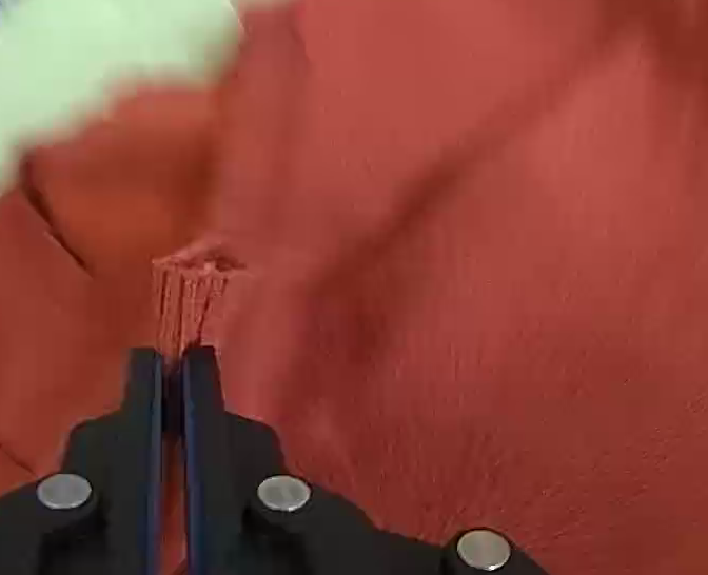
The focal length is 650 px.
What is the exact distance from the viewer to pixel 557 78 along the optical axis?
157 millimetres

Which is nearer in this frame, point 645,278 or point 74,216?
point 645,278

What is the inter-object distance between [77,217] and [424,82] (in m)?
0.136

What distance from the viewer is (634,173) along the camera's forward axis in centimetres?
14.3

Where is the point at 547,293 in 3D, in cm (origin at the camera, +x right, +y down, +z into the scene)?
(4.4, 0.2, 14.5)

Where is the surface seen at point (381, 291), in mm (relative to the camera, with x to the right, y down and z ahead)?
(7, 1, 167)

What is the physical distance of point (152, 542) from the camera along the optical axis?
0.073 m

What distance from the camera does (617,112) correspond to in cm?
14.8

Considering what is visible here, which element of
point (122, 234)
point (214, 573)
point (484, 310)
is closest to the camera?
point (214, 573)

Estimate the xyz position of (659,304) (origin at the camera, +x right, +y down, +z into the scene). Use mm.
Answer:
(67, 5, 132)

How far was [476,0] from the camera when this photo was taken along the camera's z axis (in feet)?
0.553

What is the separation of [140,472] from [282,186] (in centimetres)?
11.2

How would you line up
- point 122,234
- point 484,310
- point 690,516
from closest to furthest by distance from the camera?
point 690,516 < point 484,310 < point 122,234

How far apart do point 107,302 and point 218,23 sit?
0.114m

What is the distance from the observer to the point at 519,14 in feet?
0.536

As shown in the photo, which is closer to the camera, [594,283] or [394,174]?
[594,283]

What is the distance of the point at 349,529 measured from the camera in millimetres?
76

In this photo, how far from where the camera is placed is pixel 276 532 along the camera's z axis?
0.250ft

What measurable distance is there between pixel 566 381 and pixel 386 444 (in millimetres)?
45

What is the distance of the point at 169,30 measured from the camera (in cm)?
24.5

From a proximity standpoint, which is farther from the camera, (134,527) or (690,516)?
(690,516)

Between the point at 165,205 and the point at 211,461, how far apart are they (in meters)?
0.140

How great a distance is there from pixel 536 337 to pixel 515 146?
0.047 metres
